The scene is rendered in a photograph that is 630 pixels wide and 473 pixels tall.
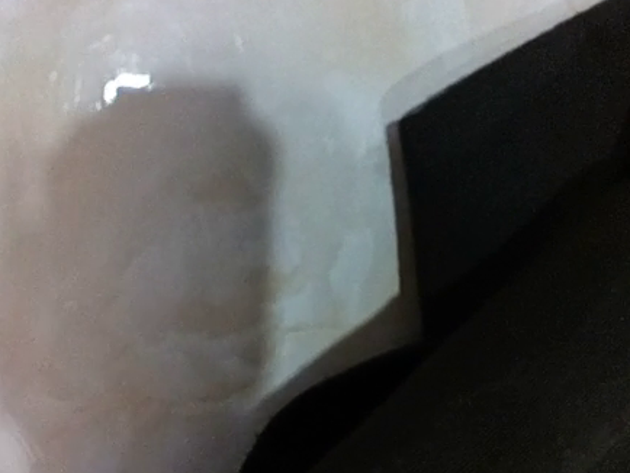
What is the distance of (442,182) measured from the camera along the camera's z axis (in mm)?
96

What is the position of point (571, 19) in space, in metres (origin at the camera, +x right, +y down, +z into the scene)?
(0.060, -0.054, 0.101)

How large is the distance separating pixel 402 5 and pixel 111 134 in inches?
2.28

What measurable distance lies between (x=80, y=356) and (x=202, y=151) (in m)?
0.041

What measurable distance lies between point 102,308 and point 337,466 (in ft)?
0.161

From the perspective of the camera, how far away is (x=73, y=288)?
77 millimetres

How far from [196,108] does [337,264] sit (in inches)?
1.50

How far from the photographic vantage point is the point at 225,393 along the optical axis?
0.089 meters

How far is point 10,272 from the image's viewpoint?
0.239 ft

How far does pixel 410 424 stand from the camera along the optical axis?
7.7cm

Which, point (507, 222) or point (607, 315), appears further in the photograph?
point (507, 222)

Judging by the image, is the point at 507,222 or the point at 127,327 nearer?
the point at 127,327

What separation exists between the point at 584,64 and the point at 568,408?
0.082 m

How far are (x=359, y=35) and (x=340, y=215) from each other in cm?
3.4

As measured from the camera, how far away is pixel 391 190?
0.093 metres

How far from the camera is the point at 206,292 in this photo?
0.278 feet

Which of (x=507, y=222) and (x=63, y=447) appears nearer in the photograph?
(x=63, y=447)

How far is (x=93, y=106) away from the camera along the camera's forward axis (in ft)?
0.241

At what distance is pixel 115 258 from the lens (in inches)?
3.10

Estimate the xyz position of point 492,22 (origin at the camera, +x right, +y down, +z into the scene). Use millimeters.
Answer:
(37, -46, 94)

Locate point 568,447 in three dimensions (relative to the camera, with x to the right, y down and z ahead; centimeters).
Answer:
(4.2, 3.5, 7.0)
